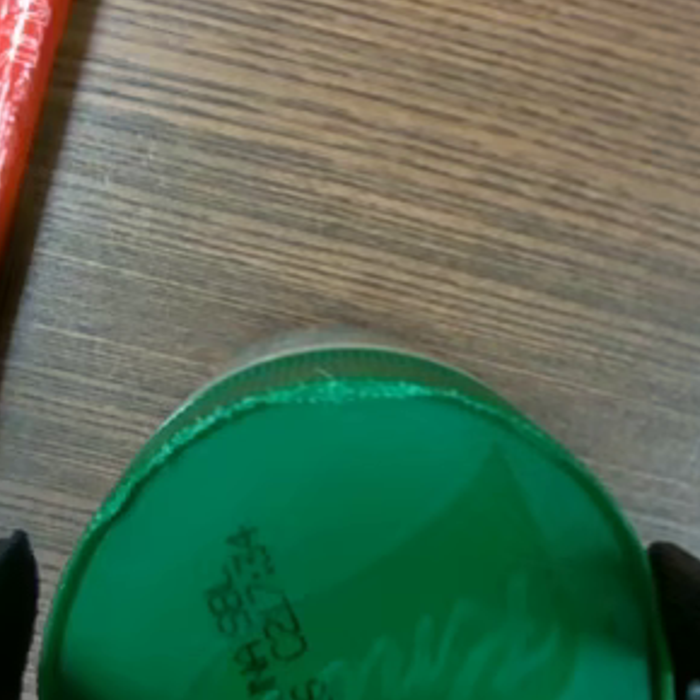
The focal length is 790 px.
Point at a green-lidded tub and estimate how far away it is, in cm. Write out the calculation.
Pixel: (360, 563)
Endpoints: (88, 532), (631, 532)
Size in the image = 631 − 88 = 543 px
True size ≈ 5.5 cm
Depth = focal length × true size / size in the image = 790 × 5.5 / 543 = 8.0 cm
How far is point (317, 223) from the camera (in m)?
0.163
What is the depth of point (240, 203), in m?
0.162
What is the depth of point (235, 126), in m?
0.162
